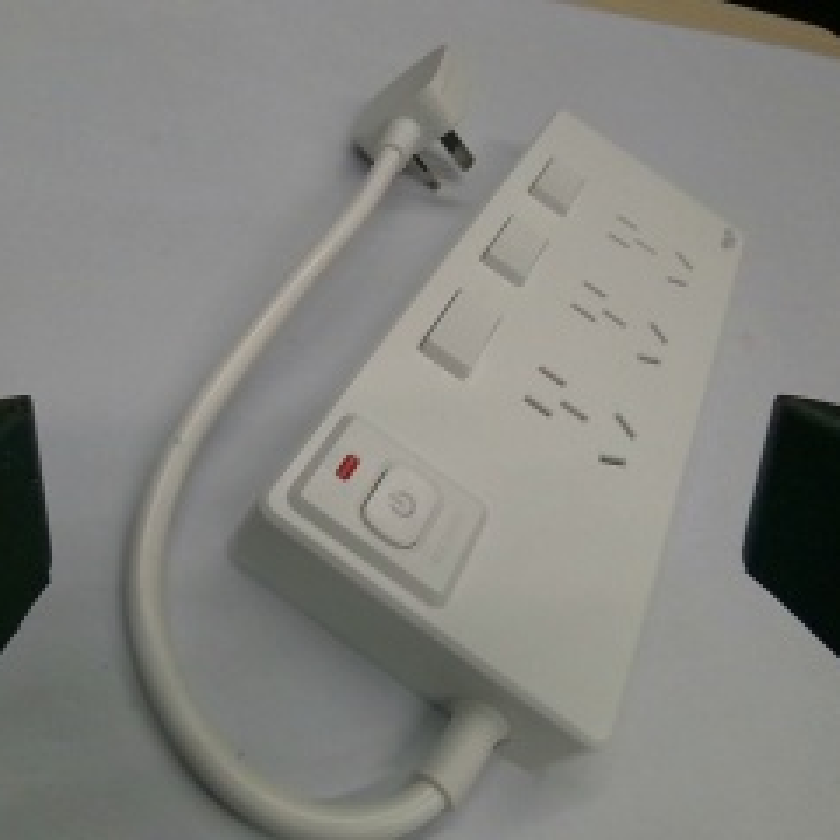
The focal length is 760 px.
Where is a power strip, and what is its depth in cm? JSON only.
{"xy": [456, 523], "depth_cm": 16.3}
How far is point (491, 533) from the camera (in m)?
0.169
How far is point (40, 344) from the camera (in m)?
0.181
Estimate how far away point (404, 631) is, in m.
0.156
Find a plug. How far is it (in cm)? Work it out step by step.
Pixel: (411, 117)
Endpoints: (394, 85), (465, 171)
Apparent size = √((465 - 394)² + (171 - 85)²) = 112 px
Real size ≈ 3.7 cm
Depth = focal length × real size / apparent size = 760 × 3.7 / 112 = 25.1 cm
